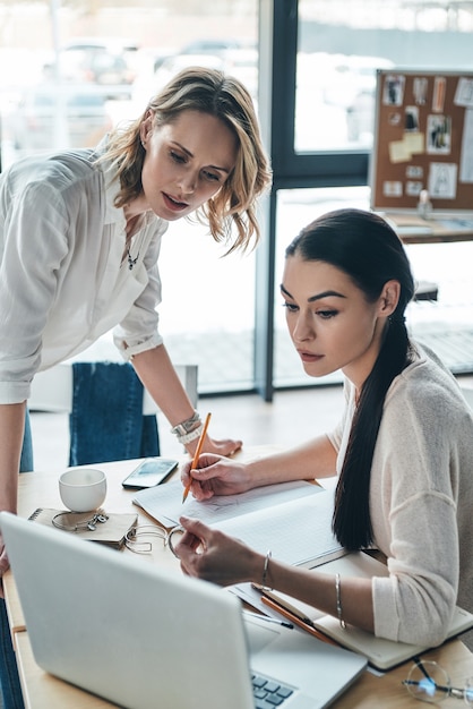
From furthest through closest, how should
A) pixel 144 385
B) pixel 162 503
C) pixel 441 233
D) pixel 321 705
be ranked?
pixel 441 233 → pixel 144 385 → pixel 162 503 → pixel 321 705

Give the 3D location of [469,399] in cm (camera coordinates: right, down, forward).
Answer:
(50, 10, 186)

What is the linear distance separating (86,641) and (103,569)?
157mm

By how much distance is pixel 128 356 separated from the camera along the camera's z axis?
6.09 ft

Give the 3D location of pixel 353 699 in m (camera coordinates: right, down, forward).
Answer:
(0.14, 0.41, 1.05)

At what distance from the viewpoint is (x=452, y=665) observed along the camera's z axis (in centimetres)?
111

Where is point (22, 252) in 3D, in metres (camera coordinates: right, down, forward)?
(-0.35, -0.17, 1.44)

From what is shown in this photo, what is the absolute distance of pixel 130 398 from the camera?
2.01 metres

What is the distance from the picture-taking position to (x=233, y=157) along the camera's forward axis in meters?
1.56

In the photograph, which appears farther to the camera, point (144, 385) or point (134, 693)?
point (144, 385)

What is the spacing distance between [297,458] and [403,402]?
0.42 m

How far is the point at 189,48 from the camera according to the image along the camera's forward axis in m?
3.50

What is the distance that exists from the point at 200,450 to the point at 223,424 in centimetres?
197

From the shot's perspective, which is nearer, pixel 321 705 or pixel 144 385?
pixel 321 705

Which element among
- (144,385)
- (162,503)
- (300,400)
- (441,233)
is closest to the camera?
(162,503)

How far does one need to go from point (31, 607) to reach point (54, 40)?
279 cm

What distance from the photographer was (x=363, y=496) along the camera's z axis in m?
1.32

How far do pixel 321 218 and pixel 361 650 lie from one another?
0.63m

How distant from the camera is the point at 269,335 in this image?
12.5 ft

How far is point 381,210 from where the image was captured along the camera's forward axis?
362cm

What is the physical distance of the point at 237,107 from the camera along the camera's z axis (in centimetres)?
153

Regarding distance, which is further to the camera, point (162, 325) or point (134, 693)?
point (162, 325)

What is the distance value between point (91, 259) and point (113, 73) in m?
2.06
